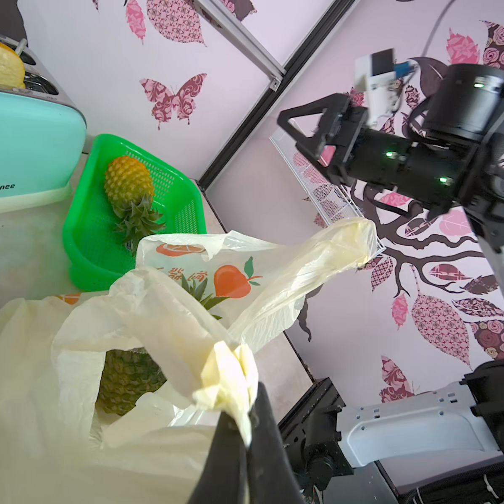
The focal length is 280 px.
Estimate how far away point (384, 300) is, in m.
0.719
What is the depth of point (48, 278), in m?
0.442
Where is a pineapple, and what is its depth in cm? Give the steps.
Pixel: (128, 179)
Edge pixels: (113, 209), (153, 196)
Apparent size = √((153 − 113)² + (209 − 196)²) = 42 px
Real size ≈ 8.5 cm
Depth = focal length × real size ÷ apparent size = 280 × 8.5 ÷ 42 = 56.7 cm
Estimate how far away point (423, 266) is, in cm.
66.9
